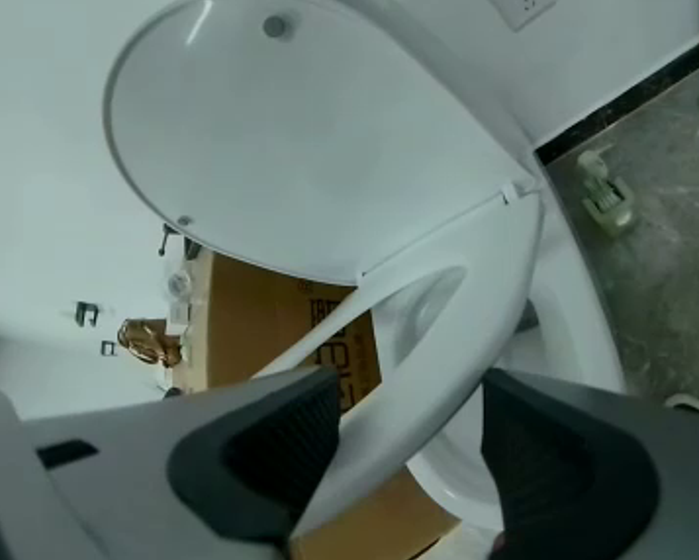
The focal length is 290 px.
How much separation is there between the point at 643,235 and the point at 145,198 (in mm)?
863

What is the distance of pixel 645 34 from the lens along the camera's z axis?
25.0cm

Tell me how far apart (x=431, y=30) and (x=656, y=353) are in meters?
0.735

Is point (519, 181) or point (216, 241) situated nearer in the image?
point (519, 181)

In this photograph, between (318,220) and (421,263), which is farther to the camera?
(421,263)

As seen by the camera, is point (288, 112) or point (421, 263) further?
point (421, 263)

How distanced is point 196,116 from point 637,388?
824 mm

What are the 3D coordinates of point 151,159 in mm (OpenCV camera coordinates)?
(-200, -109, 258)

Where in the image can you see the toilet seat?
(437, 331)

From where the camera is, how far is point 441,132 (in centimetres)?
22.5

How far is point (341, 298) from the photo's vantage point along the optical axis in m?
0.639

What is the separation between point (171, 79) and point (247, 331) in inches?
15.87

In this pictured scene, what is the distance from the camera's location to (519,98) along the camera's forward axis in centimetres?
43.1

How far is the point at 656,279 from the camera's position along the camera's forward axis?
0.416 metres

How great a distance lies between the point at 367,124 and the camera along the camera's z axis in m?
0.221

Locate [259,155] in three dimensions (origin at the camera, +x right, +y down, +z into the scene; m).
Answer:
(-0.086, -0.111, 0.256)

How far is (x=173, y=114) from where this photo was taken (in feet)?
0.693

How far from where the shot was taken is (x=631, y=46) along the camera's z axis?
0.281 metres
